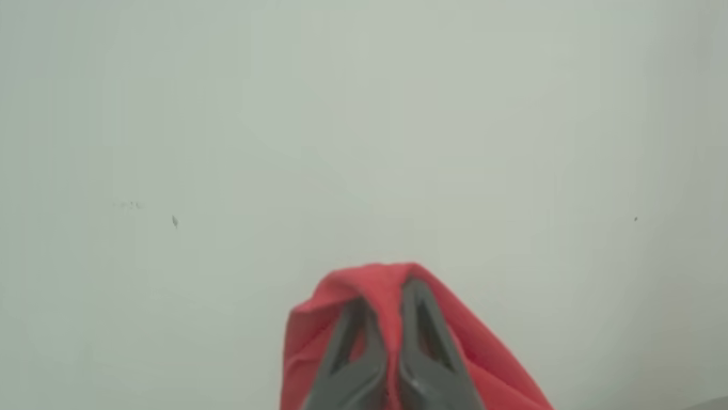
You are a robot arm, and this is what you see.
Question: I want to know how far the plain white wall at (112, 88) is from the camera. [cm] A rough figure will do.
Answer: approximately 42 cm

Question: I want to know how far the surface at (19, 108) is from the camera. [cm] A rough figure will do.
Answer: approximately 40 cm

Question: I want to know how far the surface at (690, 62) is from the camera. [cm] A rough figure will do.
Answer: approximately 69 cm

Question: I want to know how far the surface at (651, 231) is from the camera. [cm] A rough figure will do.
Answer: approximately 70 cm

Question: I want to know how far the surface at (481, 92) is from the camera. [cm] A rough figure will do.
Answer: approximately 56 cm

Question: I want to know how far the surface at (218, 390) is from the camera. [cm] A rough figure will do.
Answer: approximately 48 cm

